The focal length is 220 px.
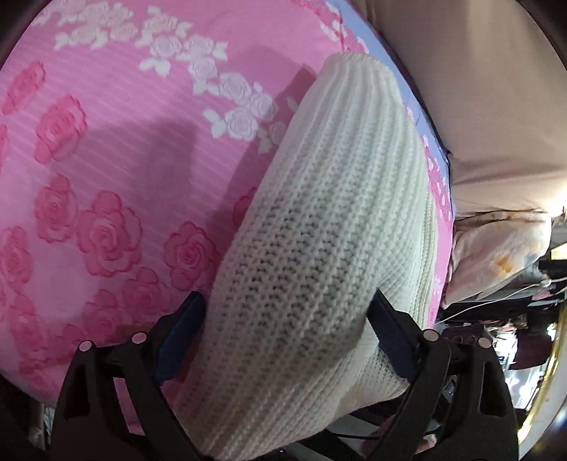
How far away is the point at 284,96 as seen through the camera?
5.96 inches

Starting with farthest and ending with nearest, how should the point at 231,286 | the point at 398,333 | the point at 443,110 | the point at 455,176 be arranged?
the point at 455,176, the point at 443,110, the point at 231,286, the point at 398,333

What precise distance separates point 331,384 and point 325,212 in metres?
0.084

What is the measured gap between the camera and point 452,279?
0.675 meters

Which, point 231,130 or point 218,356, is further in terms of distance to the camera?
point 231,130

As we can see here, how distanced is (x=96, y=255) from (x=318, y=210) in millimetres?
112

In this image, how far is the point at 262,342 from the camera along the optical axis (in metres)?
0.086

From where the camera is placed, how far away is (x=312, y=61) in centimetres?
16.8

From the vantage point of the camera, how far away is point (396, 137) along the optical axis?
103 mm

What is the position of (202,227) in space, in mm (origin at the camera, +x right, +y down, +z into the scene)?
(-46, -3, 119)

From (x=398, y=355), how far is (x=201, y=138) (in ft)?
0.494

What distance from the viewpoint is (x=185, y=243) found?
112 mm

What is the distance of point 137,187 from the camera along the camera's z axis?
0.094m

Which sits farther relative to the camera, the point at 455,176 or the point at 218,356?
the point at 455,176

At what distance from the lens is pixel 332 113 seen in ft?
0.348

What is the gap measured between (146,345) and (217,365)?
3.7cm

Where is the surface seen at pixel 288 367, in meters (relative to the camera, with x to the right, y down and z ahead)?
(0.002, 0.059, 0.083)

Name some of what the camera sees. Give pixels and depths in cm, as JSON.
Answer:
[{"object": "cream knitted sweater", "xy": [329, 227], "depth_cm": 9.2}, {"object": "pink rose-print bedspread", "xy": [106, 149], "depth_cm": 8.0}]
